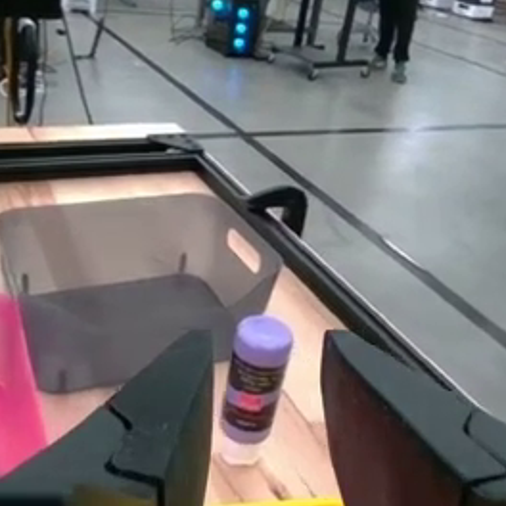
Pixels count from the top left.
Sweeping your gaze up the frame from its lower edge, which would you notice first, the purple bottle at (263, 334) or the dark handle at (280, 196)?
The purple bottle.
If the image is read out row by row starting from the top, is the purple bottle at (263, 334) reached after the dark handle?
Yes.
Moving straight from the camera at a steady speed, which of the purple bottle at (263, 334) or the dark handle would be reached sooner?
The purple bottle.
